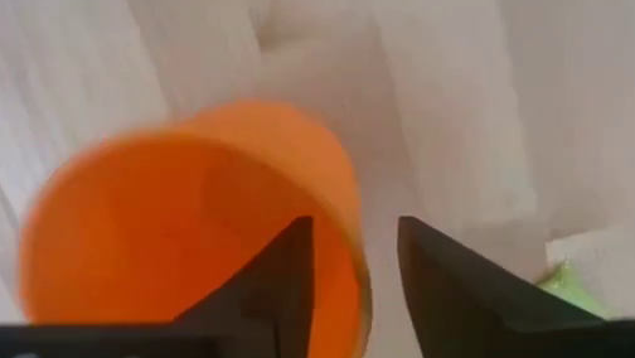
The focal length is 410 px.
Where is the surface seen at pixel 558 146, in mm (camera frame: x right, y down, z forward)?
(99, -13, 167)

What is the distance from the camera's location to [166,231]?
153 millimetres

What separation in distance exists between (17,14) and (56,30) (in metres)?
0.018

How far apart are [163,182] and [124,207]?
1.7 centimetres

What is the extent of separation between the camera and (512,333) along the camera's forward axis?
2.16 inches

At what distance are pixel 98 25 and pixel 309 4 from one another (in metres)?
0.089

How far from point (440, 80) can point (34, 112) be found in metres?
0.178

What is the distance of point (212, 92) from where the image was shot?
17.4 cm

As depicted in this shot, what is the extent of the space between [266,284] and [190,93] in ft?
0.419

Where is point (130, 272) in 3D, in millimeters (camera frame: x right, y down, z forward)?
(-61, 31, 135)

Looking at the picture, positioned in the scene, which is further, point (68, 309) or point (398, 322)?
point (398, 322)

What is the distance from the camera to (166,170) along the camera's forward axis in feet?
0.503

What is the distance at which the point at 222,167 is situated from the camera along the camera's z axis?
6.38 inches

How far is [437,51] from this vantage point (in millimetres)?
161

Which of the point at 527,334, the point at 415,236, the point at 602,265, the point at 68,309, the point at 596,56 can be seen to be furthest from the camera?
the point at 602,265

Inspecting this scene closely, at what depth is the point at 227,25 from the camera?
0.166 metres

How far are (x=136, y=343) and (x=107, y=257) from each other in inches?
4.34

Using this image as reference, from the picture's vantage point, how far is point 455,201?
0.177 m

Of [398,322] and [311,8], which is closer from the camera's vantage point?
[311,8]

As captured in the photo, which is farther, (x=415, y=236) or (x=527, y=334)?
(x=415, y=236)

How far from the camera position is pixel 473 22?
0.157 metres

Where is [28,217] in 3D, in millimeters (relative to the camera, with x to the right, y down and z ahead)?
(-141, 19, 200)

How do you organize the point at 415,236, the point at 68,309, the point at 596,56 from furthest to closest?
the point at 596,56
the point at 68,309
the point at 415,236
